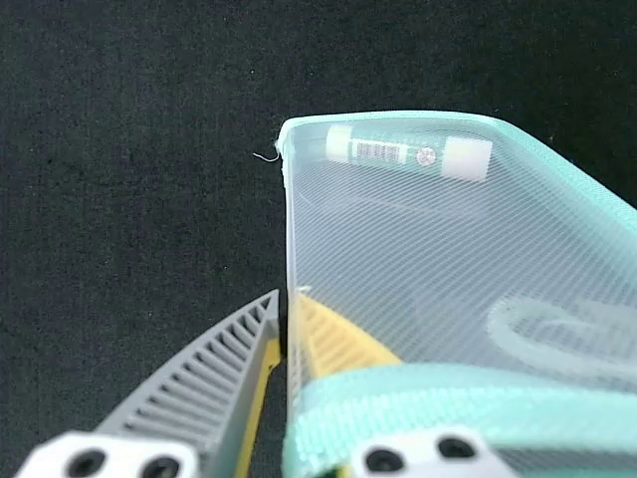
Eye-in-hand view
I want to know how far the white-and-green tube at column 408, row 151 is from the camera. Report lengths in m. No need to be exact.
Somewhere near 0.25 m.
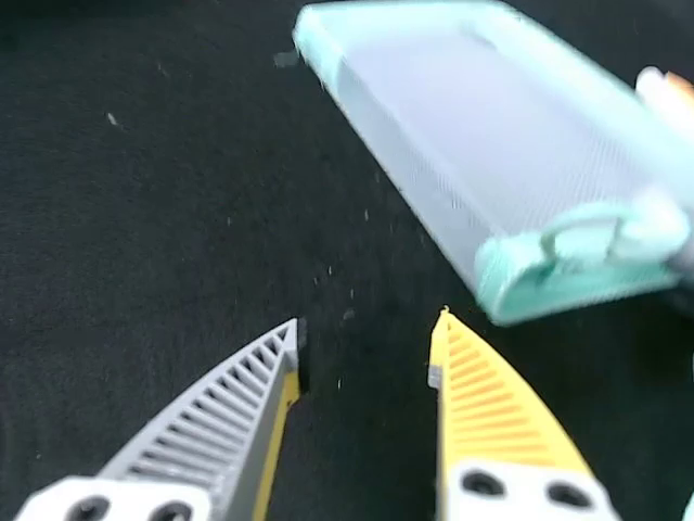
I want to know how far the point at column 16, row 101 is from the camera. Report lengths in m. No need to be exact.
Somewhere near 0.32 m.
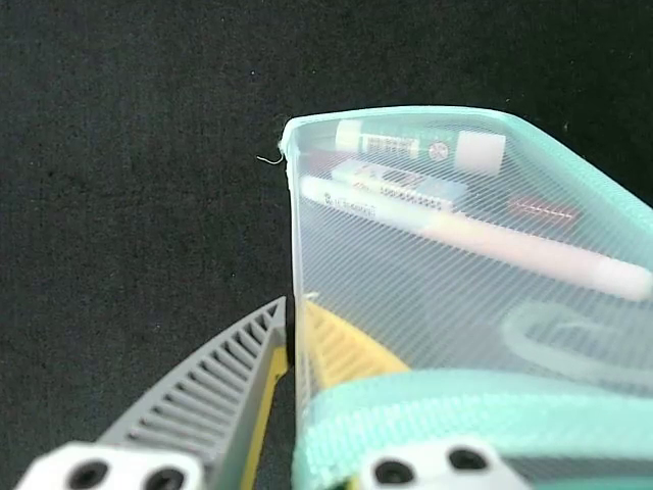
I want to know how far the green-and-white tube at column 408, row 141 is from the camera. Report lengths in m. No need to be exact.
Somewhere near 0.23 m.
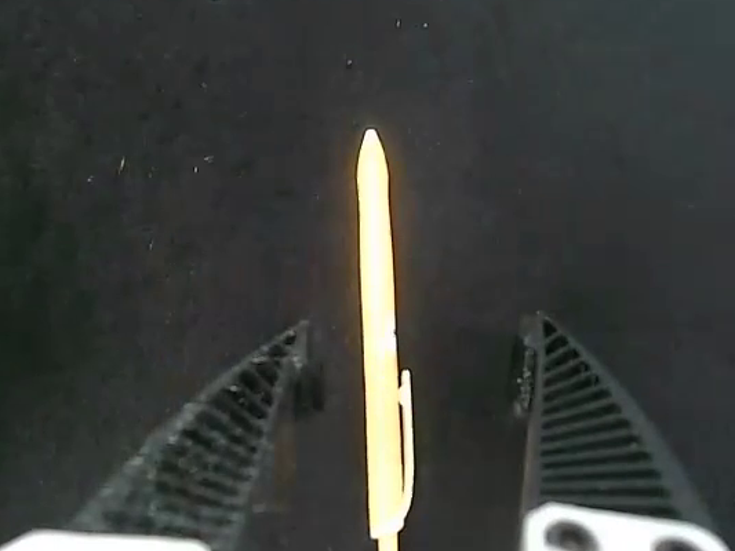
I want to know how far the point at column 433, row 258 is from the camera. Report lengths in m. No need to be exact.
Somewhere near 0.22 m.
